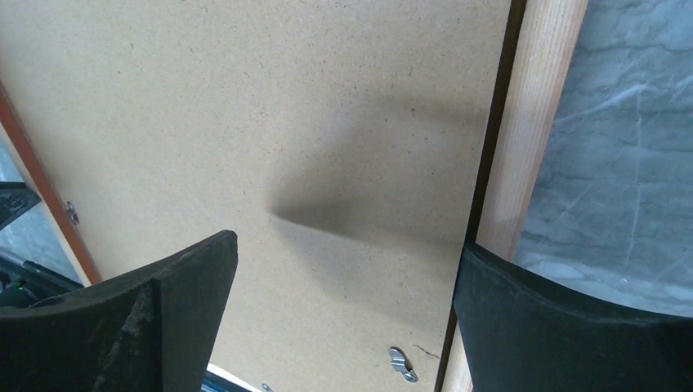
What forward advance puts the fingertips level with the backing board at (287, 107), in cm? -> 3.5 cm
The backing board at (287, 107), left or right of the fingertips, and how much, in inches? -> Left: 0.8 in
